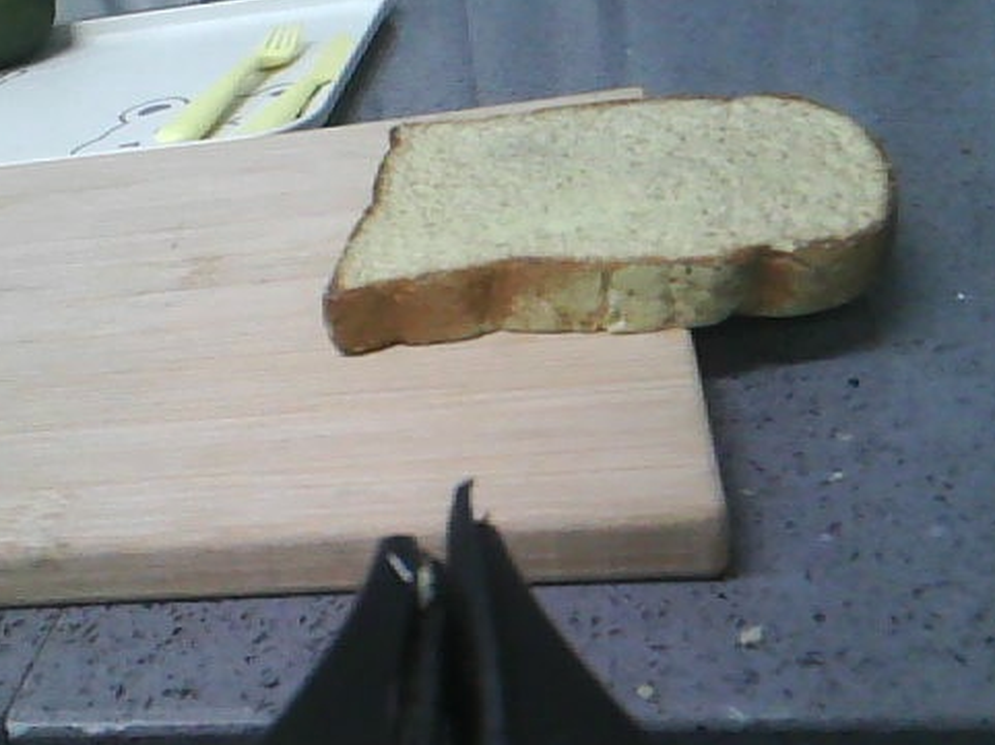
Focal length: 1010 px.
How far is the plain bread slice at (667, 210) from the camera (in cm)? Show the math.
Physical size ≈ 14.0 cm
Endpoints: (352, 234), (893, 193)
Size in pixels = √((893 - 352)² + (234 - 193)²) = 543 px
Distance from the camera = focal length × physical size / size in pixels = 1010 × 14.0 / 543 = 26.0 cm
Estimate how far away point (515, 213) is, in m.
0.278
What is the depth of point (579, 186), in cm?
28.7
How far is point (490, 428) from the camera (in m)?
0.226
